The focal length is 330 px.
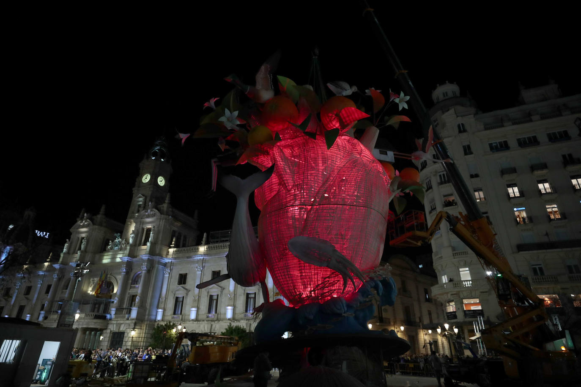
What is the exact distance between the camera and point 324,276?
5.58 m

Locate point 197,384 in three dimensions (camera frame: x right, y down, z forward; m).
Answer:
(-4.66, 9.54, 16.52)

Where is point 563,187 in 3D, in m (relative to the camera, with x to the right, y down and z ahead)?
(25.18, -0.57, 30.53)

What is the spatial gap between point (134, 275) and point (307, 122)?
42.2 meters

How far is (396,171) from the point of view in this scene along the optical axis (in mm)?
7797

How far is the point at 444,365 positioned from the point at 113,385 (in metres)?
14.8

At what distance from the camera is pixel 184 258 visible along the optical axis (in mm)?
40000

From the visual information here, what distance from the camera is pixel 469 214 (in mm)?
15133

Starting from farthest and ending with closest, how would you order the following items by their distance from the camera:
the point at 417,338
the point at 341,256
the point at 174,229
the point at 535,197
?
the point at 174,229
the point at 417,338
the point at 535,197
the point at 341,256

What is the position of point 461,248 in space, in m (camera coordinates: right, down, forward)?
(16.11, 5.17, 31.20)

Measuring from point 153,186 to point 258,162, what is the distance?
4668cm

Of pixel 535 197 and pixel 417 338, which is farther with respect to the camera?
pixel 417 338

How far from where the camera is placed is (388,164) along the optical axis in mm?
7453

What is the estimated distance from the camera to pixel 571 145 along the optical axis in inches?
1259

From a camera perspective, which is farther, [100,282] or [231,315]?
[100,282]

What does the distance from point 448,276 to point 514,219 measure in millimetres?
8185

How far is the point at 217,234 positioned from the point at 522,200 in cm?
3444

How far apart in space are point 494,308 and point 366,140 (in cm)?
2819

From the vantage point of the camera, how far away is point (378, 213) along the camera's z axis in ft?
19.5

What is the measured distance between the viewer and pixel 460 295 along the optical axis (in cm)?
2933

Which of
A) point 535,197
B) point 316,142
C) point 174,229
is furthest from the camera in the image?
point 174,229

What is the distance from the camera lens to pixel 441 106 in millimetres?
40656

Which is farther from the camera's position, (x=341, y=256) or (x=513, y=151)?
(x=513, y=151)
